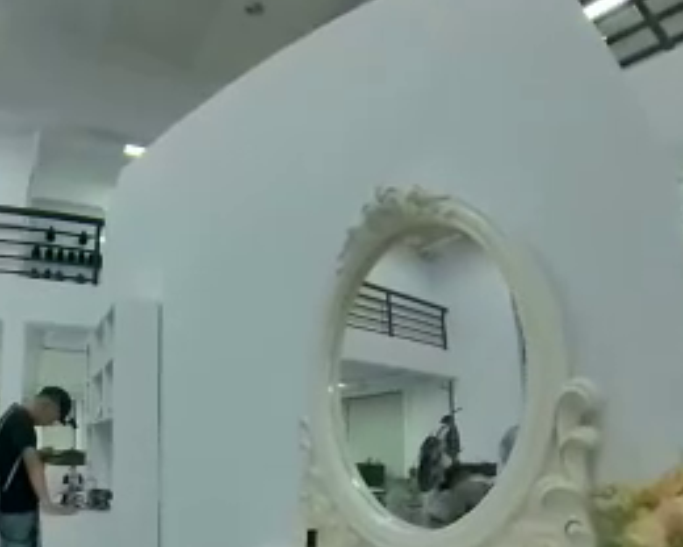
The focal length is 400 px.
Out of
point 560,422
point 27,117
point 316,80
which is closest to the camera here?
point 560,422

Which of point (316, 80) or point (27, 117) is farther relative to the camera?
point (27, 117)

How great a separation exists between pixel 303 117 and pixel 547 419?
1078 mm

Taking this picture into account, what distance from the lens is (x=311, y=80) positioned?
129.0 cm

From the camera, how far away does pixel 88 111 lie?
4.589 m

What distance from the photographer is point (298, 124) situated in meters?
1.319

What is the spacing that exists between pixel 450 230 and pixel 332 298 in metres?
0.330

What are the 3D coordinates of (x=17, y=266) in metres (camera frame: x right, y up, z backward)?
(-3.369, 0.318, -3.435)

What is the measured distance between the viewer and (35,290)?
3.351 metres

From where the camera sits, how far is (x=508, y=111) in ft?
2.506

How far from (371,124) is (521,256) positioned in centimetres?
54.1

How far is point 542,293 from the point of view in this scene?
61.7 centimetres

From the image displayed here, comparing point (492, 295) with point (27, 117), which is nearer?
point (492, 295)

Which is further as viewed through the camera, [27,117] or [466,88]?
[27,117]

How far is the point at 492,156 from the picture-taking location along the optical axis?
772 mm

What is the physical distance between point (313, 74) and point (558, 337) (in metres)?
1.044

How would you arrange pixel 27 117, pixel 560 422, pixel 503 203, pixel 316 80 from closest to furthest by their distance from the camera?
1. pixel 560 422
2. pixel 503 203
3. pixel 316 80
4. pixel 27 117

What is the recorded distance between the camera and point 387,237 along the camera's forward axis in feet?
2.907

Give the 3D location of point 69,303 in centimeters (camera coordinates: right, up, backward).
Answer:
(-277.7, -15.7, -355.3)

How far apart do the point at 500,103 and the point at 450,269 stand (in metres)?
0.316

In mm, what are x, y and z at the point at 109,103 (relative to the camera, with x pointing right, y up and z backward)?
(-2757, 2400, -4705)

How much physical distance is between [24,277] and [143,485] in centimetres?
296.6

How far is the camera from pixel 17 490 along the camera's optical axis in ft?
4.628
